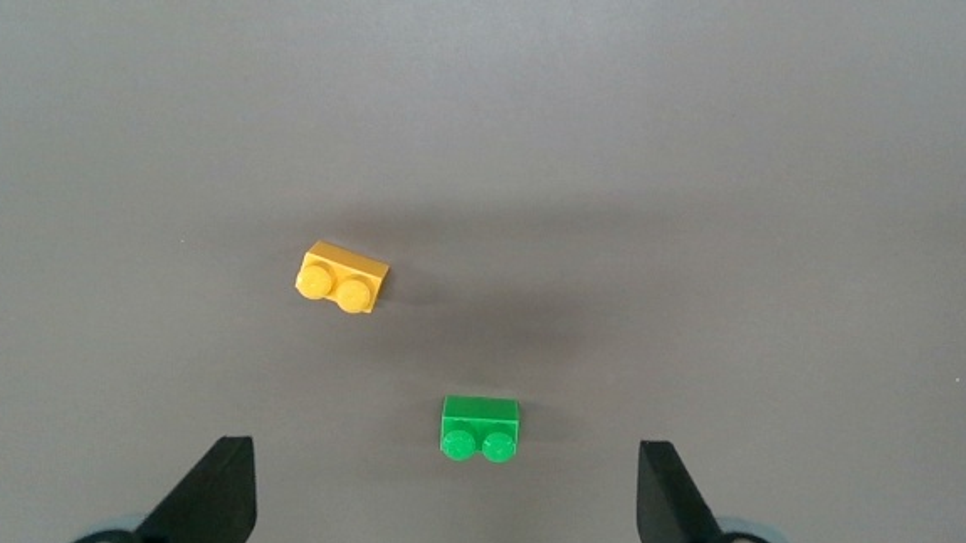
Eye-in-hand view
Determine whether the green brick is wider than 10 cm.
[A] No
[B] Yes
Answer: [A] No
